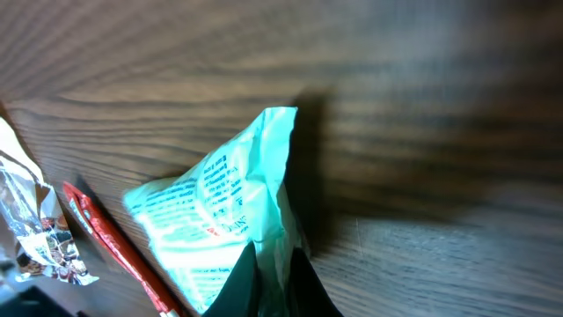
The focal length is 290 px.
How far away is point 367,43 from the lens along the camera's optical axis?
2.80 inches

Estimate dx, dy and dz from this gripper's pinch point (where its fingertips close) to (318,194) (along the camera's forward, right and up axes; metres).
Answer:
(0.005, 0.014, 0.022)

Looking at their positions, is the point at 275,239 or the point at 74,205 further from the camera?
the point at 74,205

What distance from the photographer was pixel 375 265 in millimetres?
101

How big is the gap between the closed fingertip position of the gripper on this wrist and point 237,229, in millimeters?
19

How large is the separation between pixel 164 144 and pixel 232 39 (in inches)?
2.73

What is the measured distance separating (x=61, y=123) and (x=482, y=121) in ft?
0.757

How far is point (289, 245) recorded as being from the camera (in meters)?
0.084

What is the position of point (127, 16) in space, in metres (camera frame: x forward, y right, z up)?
(0.112, -0.060, 0.056)

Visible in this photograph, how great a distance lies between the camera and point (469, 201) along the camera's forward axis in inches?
2.94

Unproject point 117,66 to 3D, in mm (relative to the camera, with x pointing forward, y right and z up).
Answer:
(129, -74, 41)

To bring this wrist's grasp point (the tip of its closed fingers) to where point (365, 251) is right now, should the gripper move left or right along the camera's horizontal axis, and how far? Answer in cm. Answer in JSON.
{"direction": "right", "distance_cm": 3.1}

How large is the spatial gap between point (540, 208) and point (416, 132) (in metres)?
0.033

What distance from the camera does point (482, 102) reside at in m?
0.064

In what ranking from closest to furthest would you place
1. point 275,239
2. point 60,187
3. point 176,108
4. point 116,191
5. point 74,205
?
1. point 275,239
2. point 176,108
3. point 116,191
4. point 74,205
5. point 60,187

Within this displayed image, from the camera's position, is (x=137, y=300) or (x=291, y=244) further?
(x=137, y=300)

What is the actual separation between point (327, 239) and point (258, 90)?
0.060m

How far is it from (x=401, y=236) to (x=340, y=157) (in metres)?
0.032

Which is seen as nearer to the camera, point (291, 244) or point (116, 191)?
point (291, 244)

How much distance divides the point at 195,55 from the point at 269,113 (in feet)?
0.128

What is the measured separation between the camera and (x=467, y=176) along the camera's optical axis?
0.237ft

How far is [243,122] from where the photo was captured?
0.104 meters

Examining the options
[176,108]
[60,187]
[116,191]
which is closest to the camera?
[176,108]

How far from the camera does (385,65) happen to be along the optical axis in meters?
0.071

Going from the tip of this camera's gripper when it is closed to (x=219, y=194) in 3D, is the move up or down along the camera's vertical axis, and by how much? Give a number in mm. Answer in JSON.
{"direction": "up", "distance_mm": 21}

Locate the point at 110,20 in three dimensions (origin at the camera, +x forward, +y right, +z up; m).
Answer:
(0.118, -0.070, 0.057)

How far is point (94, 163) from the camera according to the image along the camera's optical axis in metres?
0.190
